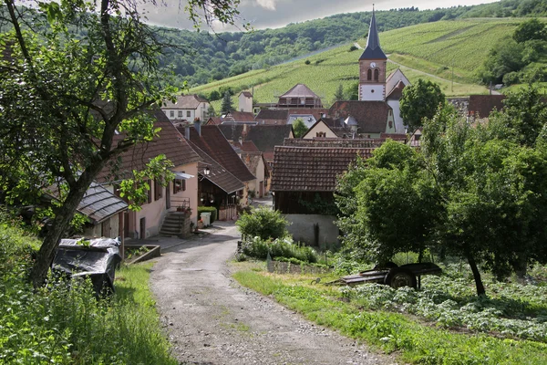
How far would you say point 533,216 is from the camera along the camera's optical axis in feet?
49.5

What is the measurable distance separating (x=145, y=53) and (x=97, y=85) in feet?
3.18

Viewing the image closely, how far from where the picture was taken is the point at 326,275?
19.7m

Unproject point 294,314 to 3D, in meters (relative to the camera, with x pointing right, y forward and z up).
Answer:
(0.46, 12.51, -2.85)

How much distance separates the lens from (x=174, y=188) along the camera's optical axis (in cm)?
3425

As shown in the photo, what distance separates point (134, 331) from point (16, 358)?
3.09 m

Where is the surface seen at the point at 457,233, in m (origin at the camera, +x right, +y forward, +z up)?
(4.86, 15.28, -1.34)

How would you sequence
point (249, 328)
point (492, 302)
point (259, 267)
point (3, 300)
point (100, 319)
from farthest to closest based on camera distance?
point (259, 267) → point (492, 302) → point (249, 328) → point (100, 319) → point (3, 300)

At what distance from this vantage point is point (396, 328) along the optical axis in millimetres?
10453

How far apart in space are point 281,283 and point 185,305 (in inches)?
147

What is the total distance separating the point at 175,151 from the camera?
33844 millimetres

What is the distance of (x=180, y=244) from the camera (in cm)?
2923

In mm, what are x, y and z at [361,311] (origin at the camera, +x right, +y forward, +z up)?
(1933, 12695, -2834)

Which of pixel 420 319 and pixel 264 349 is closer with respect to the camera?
pixel 264 349

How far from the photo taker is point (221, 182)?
42312 millimetres

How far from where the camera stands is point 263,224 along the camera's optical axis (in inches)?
1005

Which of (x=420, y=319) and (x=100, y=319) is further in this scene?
(x=420, y=319)

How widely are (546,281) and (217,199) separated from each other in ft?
83.9

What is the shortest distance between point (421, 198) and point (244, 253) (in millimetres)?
8981

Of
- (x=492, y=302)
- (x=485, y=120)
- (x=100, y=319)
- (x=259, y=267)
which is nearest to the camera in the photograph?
(x=100, y=319)

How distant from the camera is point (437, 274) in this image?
19.9 m

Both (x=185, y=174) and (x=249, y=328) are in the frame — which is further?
(x=185, y=174)

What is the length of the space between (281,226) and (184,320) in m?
14.6
